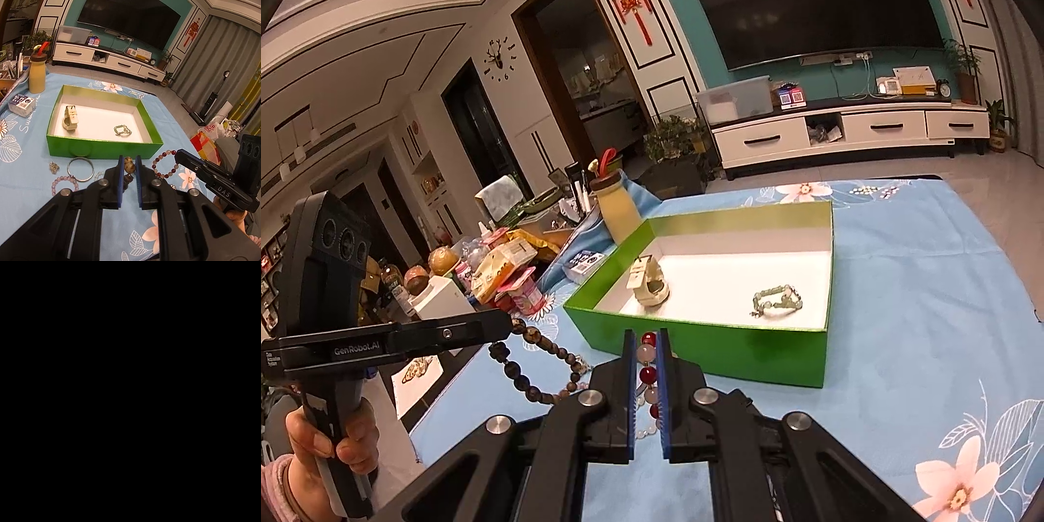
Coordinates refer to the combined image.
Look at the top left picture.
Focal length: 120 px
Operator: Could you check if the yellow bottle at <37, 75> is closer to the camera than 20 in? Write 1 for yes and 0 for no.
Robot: 1
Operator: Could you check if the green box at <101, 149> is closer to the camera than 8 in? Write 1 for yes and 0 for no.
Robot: 0
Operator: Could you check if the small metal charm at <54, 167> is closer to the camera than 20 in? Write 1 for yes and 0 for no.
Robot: 1
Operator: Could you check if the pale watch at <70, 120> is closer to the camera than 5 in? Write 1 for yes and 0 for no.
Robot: 0
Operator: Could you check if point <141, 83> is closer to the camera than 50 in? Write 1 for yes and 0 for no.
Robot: 0
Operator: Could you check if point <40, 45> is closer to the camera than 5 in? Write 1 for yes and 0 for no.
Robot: 0
